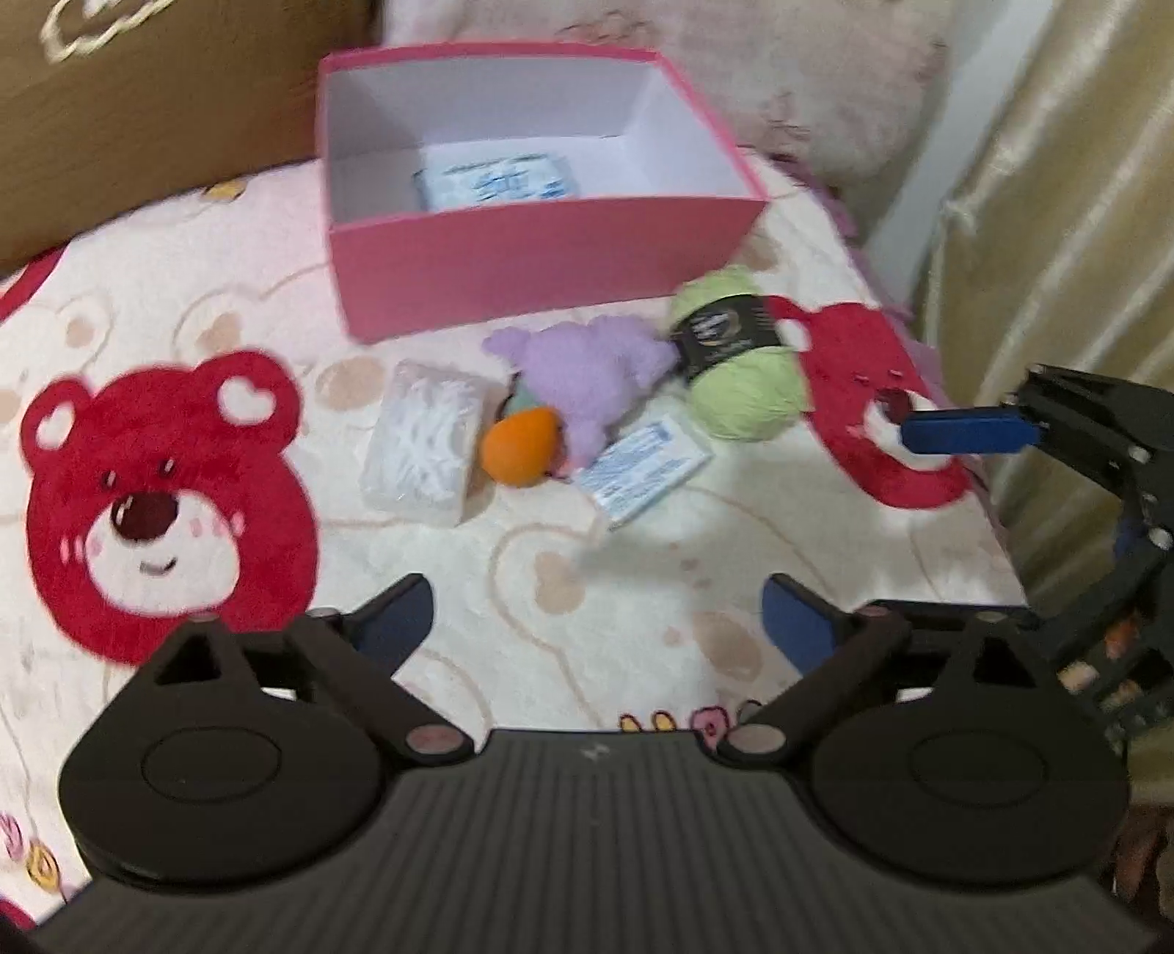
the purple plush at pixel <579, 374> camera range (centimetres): 33.6
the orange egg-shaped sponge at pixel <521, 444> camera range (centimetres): 31.6
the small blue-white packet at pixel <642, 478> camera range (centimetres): 33.8
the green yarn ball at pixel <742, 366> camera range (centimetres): 34.1
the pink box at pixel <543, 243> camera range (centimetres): 31.3
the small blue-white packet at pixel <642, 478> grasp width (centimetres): 4.4
